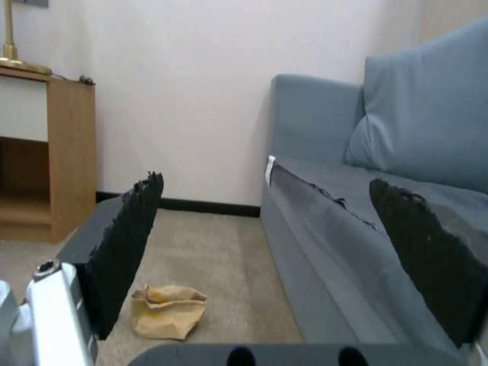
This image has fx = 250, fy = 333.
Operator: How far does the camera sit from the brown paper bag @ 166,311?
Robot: 24.5 inches.
